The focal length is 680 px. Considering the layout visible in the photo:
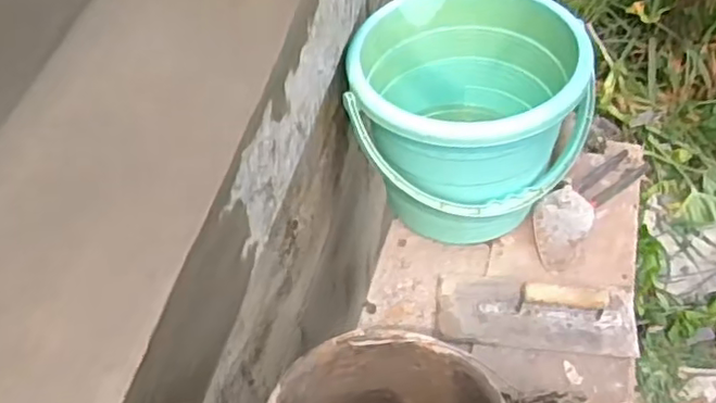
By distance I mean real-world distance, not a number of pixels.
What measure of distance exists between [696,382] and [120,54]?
2324 mm

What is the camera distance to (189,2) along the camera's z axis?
63.6 cm

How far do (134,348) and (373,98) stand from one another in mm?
513

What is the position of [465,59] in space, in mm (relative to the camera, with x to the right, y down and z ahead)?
(164, -218, 1061)

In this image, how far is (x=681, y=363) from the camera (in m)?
2.386

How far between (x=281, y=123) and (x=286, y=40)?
0.265 ft

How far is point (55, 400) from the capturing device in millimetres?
418

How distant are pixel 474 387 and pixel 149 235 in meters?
0.419

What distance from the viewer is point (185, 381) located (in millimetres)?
518

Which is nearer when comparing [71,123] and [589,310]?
[71,123]

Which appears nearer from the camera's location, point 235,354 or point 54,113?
point 54,113

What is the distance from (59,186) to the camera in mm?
507

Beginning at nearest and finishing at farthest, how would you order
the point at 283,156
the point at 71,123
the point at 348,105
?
1. the point at 71,123
2. the point at 283,156
3. the point at 348,105

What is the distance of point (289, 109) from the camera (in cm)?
67.1

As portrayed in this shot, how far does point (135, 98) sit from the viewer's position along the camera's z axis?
1.846ft

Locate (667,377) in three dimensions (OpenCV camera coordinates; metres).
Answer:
(1.039, 0.593, 2.342)

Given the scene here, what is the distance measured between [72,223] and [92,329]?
0.090m

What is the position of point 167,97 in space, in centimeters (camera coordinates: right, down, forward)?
(-15.9, -8.7, 56.5)

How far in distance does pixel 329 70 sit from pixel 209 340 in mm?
357

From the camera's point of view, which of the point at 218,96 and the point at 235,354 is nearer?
the point at 218,96

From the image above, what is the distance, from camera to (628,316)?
931mm

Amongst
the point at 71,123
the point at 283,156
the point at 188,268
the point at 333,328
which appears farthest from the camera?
the point at 333,328

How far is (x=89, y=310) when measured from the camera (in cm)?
45.3
